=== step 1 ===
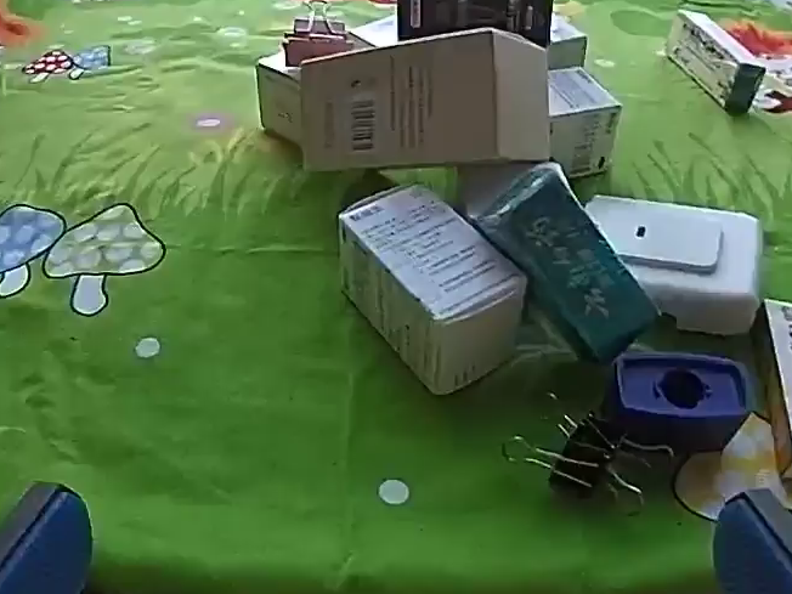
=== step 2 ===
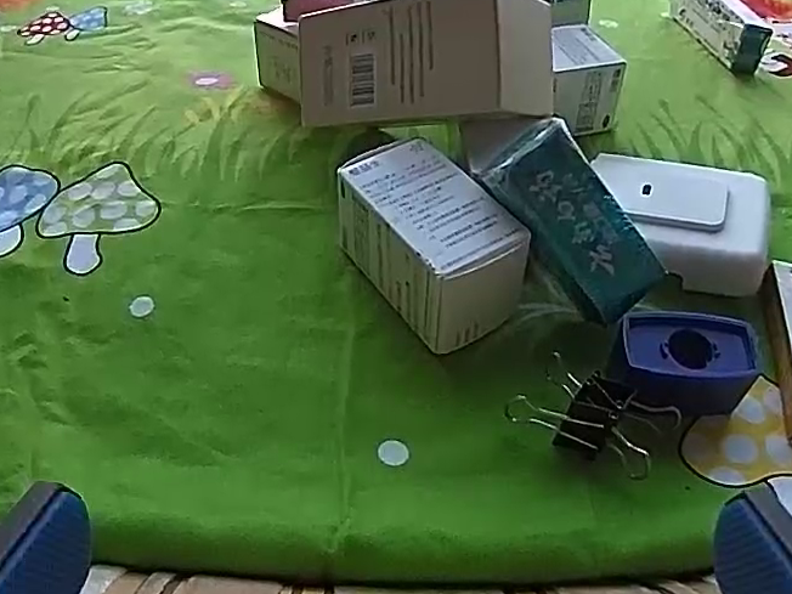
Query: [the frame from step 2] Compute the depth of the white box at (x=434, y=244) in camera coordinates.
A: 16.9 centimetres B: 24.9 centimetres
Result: B
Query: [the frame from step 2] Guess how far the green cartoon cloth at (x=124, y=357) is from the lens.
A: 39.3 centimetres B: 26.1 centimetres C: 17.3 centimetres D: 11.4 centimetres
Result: B
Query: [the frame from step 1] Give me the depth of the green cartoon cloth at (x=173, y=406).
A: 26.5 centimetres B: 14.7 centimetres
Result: A
